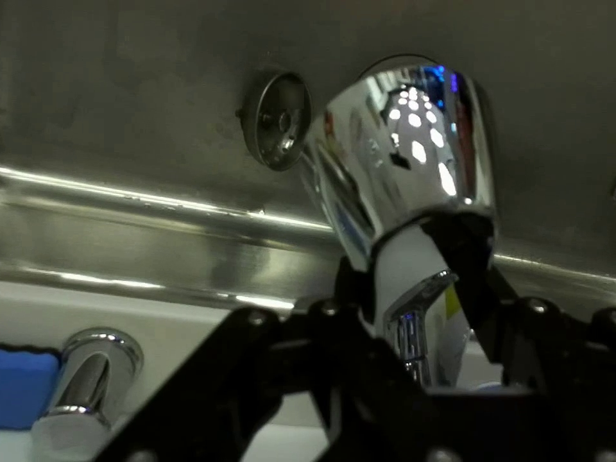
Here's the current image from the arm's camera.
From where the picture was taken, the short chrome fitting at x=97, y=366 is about 0.300 meters away.
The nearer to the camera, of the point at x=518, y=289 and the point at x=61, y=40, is the point at x=61, y=40.
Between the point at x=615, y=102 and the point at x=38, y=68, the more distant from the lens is the point at x=615, y=102.
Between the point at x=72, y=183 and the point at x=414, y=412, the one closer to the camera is the point at x=414, y=412.
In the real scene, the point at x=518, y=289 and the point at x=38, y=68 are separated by 0.472 meters, point to point.
